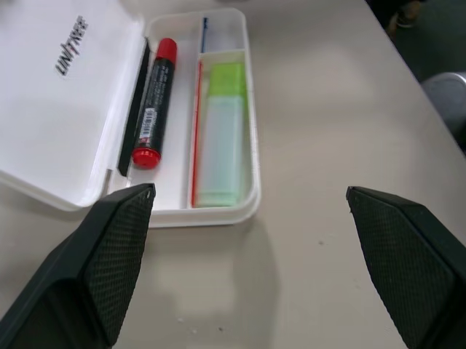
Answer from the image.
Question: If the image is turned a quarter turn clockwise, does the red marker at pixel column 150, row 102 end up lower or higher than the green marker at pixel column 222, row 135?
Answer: higher

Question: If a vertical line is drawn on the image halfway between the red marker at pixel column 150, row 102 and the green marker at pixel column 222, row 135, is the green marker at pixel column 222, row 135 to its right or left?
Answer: right

